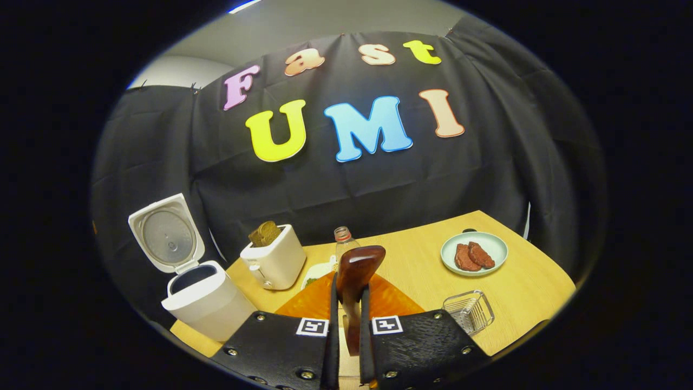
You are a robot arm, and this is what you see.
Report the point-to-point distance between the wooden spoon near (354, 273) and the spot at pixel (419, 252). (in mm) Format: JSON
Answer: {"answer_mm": 499}
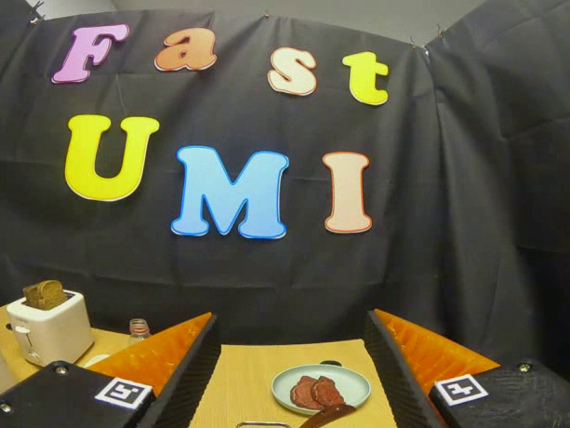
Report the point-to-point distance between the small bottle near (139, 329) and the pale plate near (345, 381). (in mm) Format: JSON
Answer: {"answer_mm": 423}
